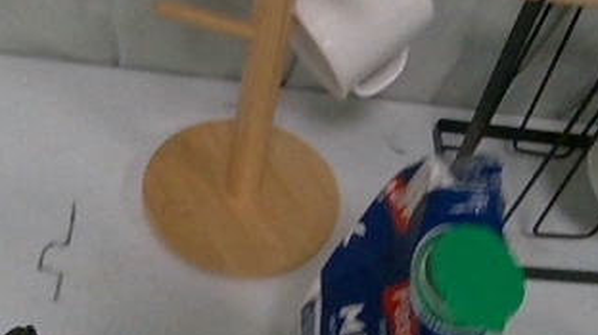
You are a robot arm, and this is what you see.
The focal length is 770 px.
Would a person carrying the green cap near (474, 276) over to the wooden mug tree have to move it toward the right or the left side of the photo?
left
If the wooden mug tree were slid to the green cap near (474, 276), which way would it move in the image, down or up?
down
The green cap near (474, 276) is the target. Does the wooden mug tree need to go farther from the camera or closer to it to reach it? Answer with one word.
closer
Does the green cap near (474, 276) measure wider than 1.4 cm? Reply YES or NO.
YES
